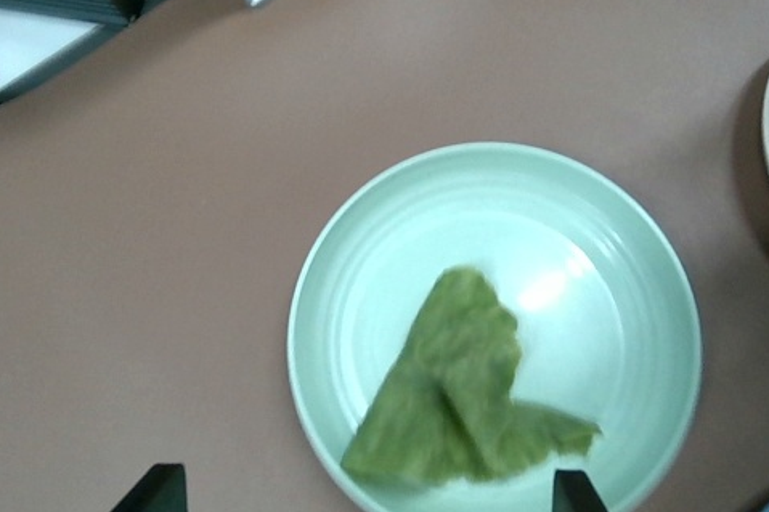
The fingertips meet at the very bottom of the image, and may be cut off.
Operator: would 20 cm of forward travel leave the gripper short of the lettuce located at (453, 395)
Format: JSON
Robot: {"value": false}
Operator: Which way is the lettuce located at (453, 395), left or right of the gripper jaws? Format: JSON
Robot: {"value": "right"}
